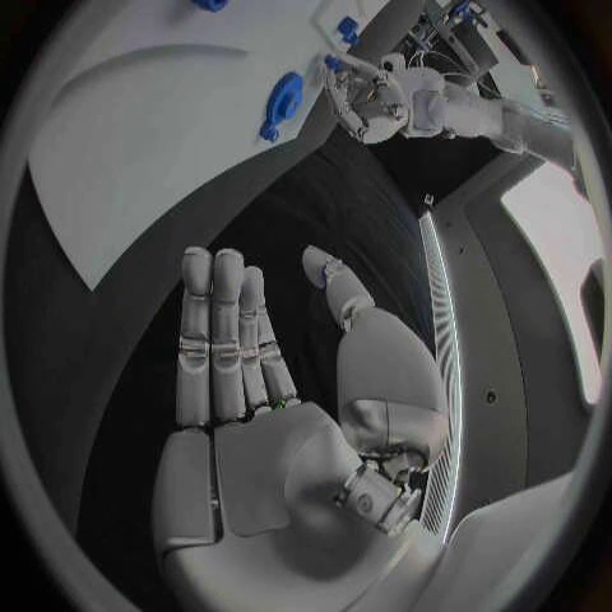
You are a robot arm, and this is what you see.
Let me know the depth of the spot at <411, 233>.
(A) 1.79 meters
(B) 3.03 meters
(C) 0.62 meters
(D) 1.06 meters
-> (A)
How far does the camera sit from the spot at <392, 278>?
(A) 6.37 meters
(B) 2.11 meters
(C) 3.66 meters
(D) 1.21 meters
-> (D)
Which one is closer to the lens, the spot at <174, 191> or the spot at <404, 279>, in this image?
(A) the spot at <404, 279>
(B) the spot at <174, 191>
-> (B)
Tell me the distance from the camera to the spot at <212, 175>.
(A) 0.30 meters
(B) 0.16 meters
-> (B)
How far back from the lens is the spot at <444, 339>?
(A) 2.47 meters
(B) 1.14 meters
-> (B)
